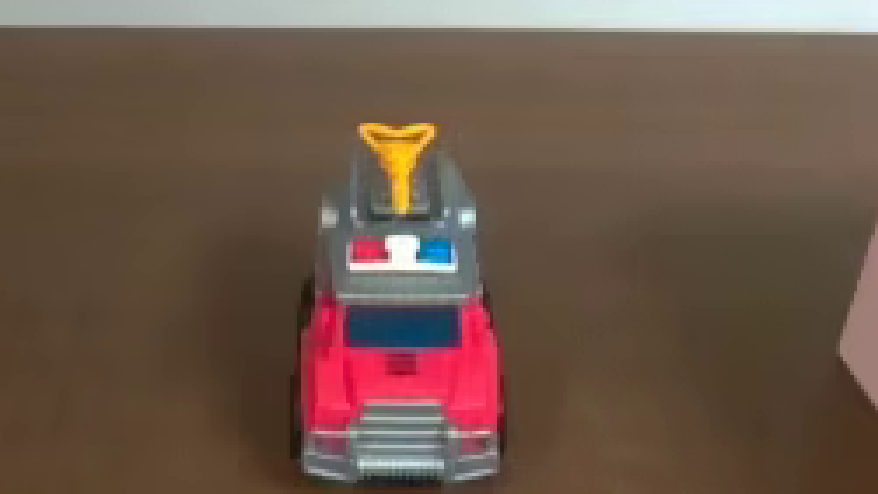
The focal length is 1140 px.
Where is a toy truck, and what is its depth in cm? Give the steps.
Location: (400, 376)
Endpoints: (398, 127), (398, 481)
Apparent span = 481 - 127 = 354 px
Actual span ~ 10.8 cm
Depth = focal length * actual span / apparent span = 1140 * 10.8 / 354 = 34.8 cm
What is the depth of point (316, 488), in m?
0.343
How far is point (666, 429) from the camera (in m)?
0.364
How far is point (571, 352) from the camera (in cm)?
39.6
